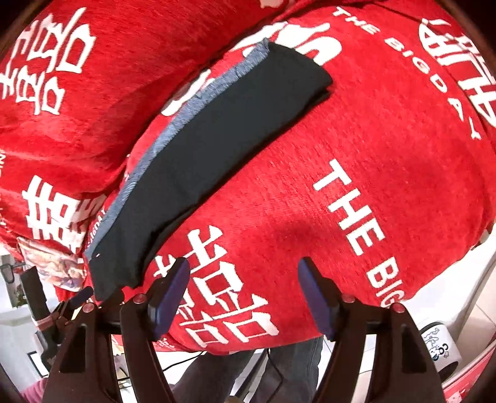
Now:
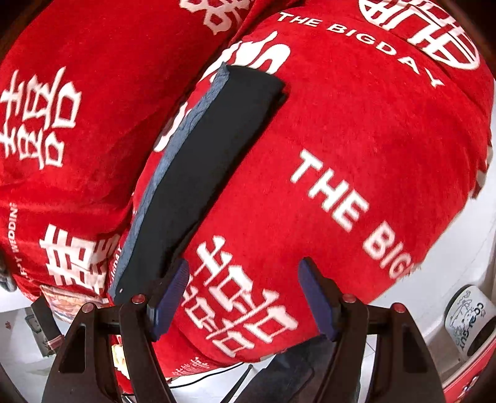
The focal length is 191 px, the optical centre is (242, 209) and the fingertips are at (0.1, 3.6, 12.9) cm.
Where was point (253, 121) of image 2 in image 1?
[286, 110]
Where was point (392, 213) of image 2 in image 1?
[403, 250]
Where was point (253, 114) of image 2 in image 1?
[287, 103]
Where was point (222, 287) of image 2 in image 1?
[208, 280]
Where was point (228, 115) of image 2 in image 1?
[257, 95]
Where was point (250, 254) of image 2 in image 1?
[247, 255]
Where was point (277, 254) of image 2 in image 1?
[277, 262]
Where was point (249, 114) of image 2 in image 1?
[283, 101]
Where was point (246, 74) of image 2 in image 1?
[288, 56]
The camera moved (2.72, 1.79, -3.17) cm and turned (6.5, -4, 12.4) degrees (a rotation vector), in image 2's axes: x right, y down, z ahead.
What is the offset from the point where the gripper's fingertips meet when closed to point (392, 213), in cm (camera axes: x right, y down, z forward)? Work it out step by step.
In image 1: (403, 250)
Lens distortion: too large to triangulate
Depth ≈ 17.3 cm
Right of the camera ≈ 17.7 cm
Down from the camera ≈ 0.4 cm
Offset = (right, down, depth) - fingertips = (17.7, 0.4, 17.3) - (0.1, 3.6, 12.9) = (17.6, -3.2, 4.4) cm
Between the fingers? no
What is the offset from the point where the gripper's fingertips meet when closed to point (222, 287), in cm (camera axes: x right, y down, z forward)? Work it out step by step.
In image 1: (208, 280)
Lens distortion: small
Without the rotation = (208, 280) rotated by (-6.5, 4, -12.4) degrees = (239, 310)
Disparity in y = 310 - 287 = 23 px
Pixels from centre = 310 - 209 = 101 px
Depth = (focal length × move down - pixels from centre × move ahead) / disparity = (191 × 1.79 - 101 × (-3.17)) / 23 = (341.89 - (-320.17)) / 23 = 662.06 / 23 = 28.8 cm
Right of the camera ≈ -3.2 cm
Down from the camera ≈ 12.5 cm
Offset = (right, down, depth) - fingertips = (-3.2, 12.5, 28.8) - (0.1, 3.6, 12.9) = (-3.3, 8.9, 15.9) cm
Between the fingers? no
